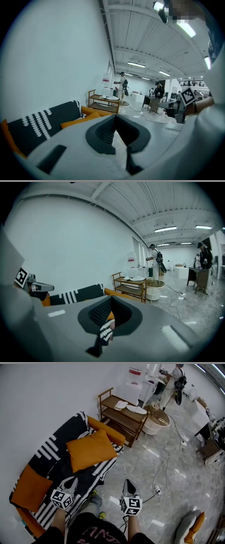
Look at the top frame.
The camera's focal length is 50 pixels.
Judging from the image, how far is the flat cushion seen at (78,121) from the surface at (99,49) (m)?

around 1.62 metres

Which of these is closer to the viewer: the surface at (129,65) or the flat cushion seen at (78,121)?

the flat cushion seen at (78,121)

Answer this for the image: the surface at (67,63) closer to the camera than the surface at (118,67)?

yes

Estimate how far the surface at (118,67) lies from the surface at (121,55) in the physical scene. Give it in m.

around 1.52 metres

What's the camera depth reading for the surface at (99,49) (m)?

around 1.20 metres

Tell me the distance between the camera and the surface at (138,49). Give it in m.

around 1.90 metres

Based on this photo, what's the distance between the surface at (117,59) and the surface at (67,63) (m)?

around 3.37 metres

